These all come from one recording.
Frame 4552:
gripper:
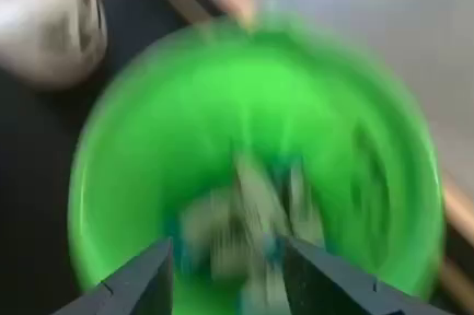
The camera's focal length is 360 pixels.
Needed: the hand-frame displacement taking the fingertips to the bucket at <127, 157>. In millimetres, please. Should be 51 mm left, 3 mm up and 96 mm forward.
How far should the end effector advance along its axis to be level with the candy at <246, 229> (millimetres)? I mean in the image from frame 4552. 125 mm more.
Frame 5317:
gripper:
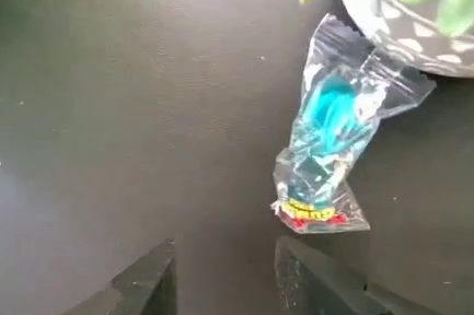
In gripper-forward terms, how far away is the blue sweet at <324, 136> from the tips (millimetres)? 9 mm from the fingertips.
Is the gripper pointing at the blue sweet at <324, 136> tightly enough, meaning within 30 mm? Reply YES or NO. NO.
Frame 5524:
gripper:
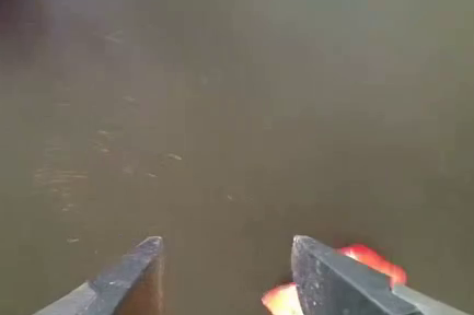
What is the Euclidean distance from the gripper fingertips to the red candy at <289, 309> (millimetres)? Roughly 146 mm.
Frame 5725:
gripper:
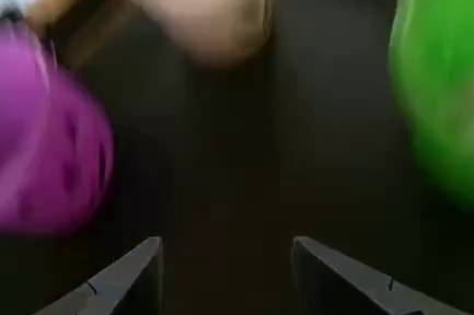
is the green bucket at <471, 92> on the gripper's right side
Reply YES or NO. YES.
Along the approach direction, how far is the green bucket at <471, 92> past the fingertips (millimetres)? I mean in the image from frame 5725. It's 162 mm.
